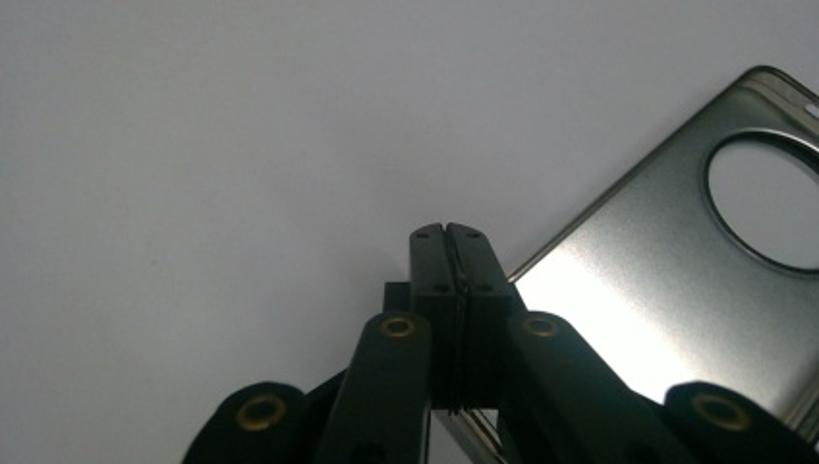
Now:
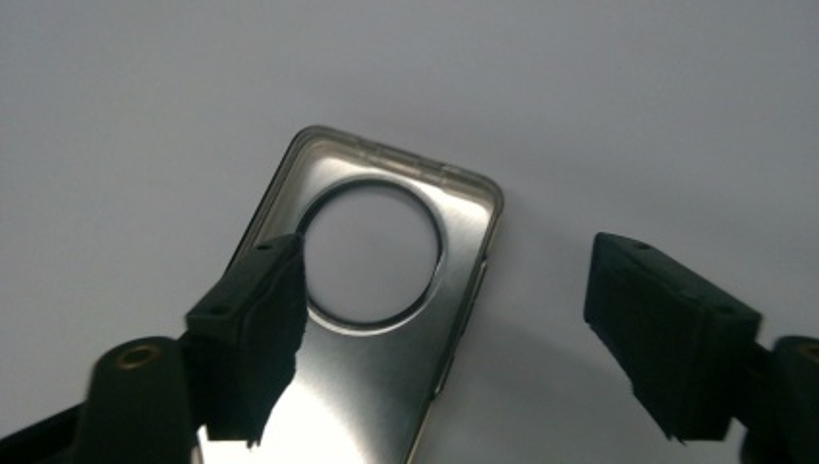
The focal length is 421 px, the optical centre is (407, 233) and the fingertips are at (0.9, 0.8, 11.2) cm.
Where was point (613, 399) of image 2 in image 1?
out of view
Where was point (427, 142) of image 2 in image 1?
out of view
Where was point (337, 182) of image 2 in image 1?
[759, 127]
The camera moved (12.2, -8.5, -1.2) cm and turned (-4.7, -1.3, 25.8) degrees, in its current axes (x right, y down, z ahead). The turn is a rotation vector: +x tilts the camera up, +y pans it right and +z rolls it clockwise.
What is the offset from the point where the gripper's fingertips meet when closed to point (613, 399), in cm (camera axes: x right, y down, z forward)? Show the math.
In image 1: out of view, so can't triangulate
Depth by eye: about 12.7 cm
Right of the camera = (x - centre x) * depth / focal length = (613 - 407) * 12.7 / 421 = 6.2 cm
Down from the camera = (y - centre y) * depth / focal length = (399 - 233) * 12.7 / 421 = 5.0 cm
Offset = (right, down, depth) - fingertips = (6.2, 5.0, 12.7) - (0.9, 0.8, 11.2) = (5.3, 4.2, 1.5) cm
Between the fingers? no
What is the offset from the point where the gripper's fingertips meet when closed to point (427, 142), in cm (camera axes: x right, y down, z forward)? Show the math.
In image 1: out of view, so can't triangulate
Depth by eye: about 16.1 cm
Right of the camera = (x - centre x) * depth / focal length = (427 - 407) * 16.1 / 421 = 0.8 cm
Down from the camera = (y - centre y) * depth / focal length = (142 - 233) * 16.1 / 421 = -3.5 cm
Offset = (right, down, depth) - fingertips = (0.8, -3.5, 16.1) - (0.9, 0.8, 11.2) = (-0.1, -4.3, 4.9) cm
Between the fingers? no
